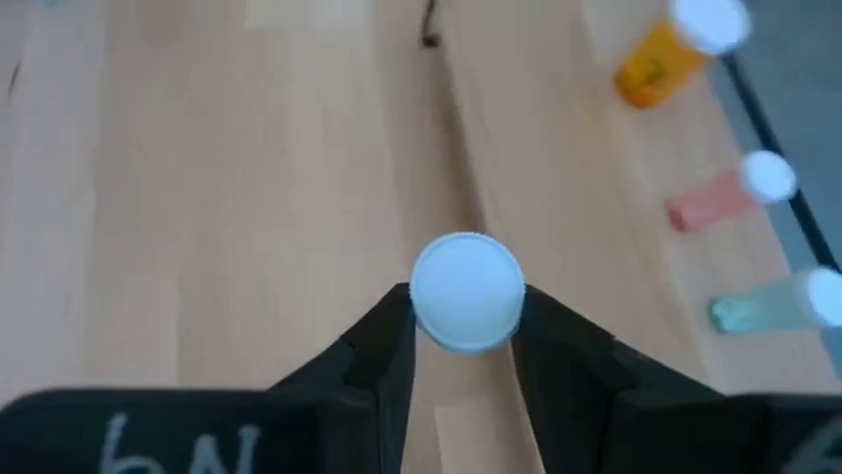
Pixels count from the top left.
A grasp on the round white cap requires a jaw opening of about twenty-six millimetres.
